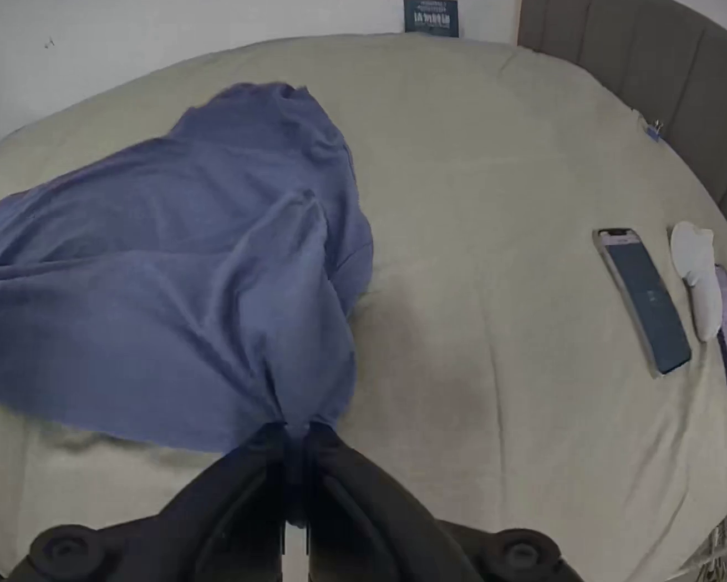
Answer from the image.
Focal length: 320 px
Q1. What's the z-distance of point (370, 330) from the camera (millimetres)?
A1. 196 millimetres

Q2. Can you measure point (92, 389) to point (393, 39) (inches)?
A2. 35.6 inches

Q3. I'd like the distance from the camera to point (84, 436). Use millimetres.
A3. 133 millimetres

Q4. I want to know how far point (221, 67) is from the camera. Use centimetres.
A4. 53.7 centimetres

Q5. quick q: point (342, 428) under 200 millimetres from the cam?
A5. Yes

